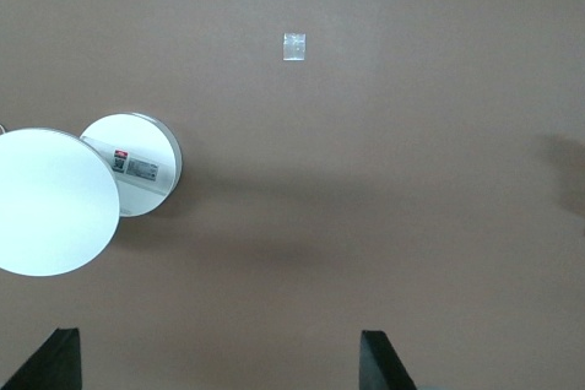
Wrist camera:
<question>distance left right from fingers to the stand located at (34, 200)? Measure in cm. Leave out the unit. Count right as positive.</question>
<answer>-15.1</answer>
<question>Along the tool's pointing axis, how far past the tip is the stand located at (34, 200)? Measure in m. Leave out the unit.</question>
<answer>0.190</answer>
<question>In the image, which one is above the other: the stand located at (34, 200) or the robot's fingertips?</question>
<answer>the stand located at (34, 200)</answer>
